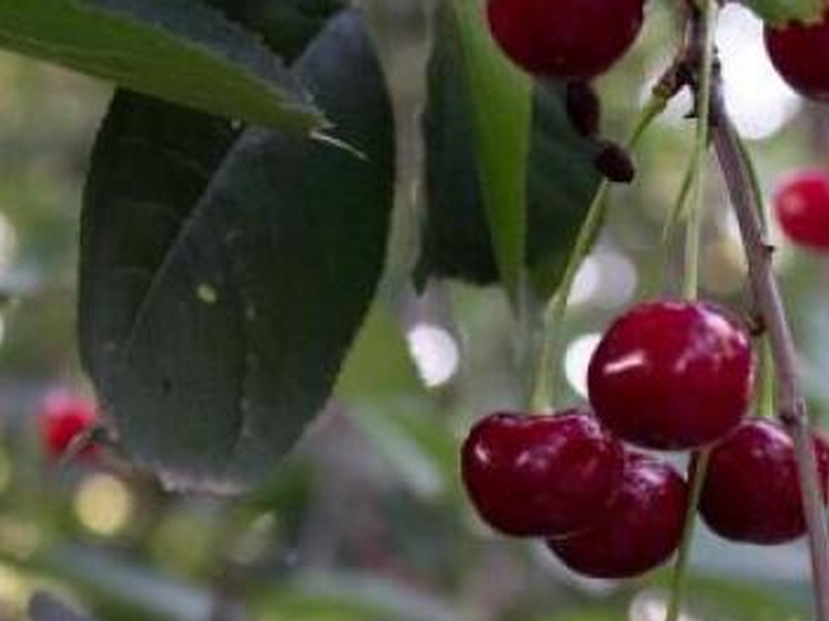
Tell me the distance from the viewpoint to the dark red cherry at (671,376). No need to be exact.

16 inches

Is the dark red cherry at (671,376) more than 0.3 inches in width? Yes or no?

Yes

